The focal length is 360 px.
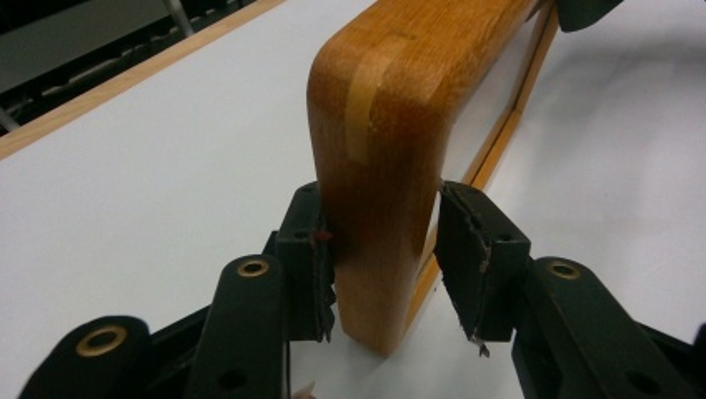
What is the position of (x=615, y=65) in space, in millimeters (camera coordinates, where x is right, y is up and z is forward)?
(186, 94, 252)

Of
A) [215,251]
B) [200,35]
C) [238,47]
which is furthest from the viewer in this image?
[200,35]

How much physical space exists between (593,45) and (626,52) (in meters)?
0.022

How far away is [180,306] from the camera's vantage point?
0.542 feet

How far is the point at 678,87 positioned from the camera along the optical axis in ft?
0.747

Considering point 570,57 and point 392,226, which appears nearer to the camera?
point 392,226

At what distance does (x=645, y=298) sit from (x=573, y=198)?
0.055 m

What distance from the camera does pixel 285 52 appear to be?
12.84 inches

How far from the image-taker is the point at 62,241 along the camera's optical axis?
202 mm

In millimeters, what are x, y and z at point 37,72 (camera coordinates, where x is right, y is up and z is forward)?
(-1132, 457, 1291)

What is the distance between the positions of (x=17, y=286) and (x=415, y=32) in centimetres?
23.3

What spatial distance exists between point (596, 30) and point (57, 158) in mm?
425

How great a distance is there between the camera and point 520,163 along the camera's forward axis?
19.9 cm

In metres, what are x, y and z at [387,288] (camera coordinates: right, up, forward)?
(0.009, -0.022, 0.089)

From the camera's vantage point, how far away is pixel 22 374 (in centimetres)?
15.3

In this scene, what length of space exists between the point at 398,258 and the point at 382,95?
0.038 m

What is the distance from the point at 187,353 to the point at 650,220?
0.644 ft

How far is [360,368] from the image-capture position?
0.452 feet

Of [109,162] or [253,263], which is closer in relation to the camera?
[253,263]

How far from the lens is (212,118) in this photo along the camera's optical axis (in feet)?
0.879

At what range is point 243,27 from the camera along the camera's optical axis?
1.248 ft

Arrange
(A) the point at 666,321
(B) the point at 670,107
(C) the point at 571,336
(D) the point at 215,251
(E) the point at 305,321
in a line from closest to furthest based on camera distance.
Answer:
(C) the point at 571,336
(E) the point at 305,321
(A) the point at 666,321
(D) the point at 215,251
(B) the point at 670,107

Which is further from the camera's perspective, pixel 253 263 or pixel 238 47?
pixel 238 47
